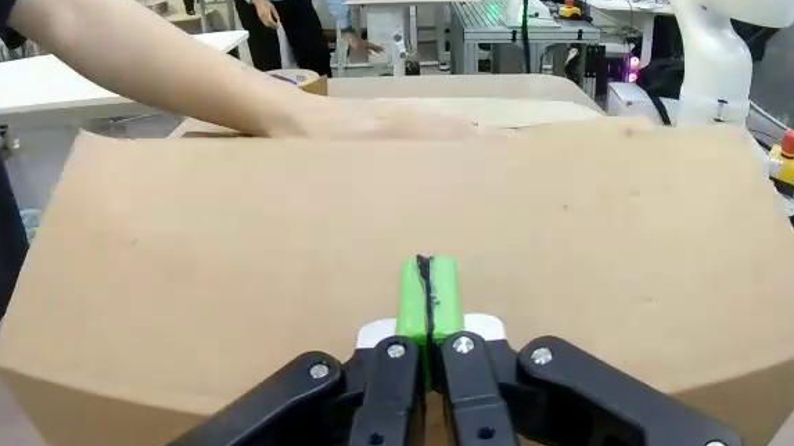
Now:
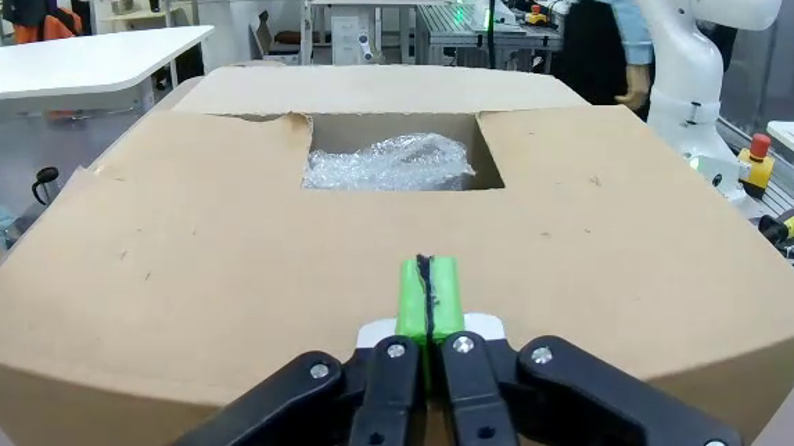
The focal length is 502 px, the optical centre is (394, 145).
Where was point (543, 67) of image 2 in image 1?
[579, 60]
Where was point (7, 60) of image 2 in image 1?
[43, 69]
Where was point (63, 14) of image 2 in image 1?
hidden
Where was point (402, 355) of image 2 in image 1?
on the gripper
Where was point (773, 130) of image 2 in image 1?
out of view
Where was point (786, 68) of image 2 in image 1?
out of view
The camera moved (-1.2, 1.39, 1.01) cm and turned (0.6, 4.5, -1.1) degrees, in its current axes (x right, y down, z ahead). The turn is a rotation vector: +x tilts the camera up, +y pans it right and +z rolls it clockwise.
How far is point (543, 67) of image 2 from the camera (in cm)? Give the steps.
In image 1: (579, 60)
Lens distortion: too large to triangulate
Estimated depth ≈ 242.1 cm
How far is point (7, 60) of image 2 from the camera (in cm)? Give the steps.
In image 1: (43, 69)
Lens distortion: too large to triangulate
Estimated depth ≈ 111.3 cm
